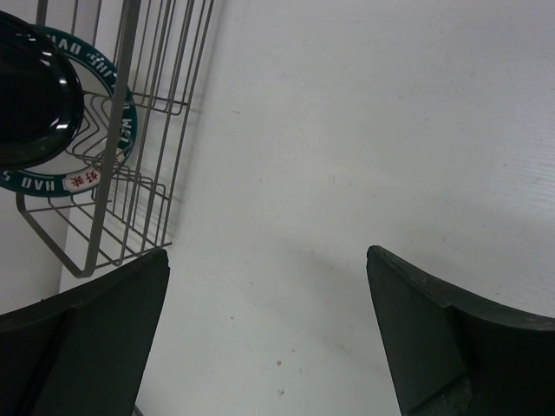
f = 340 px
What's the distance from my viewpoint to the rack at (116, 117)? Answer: about 29.6 cm
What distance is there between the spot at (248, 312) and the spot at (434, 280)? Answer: about 26.5 cm
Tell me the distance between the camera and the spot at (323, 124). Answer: about 28.9 cm
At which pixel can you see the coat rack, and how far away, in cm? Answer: not found
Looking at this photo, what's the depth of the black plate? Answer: about 35.2 cm
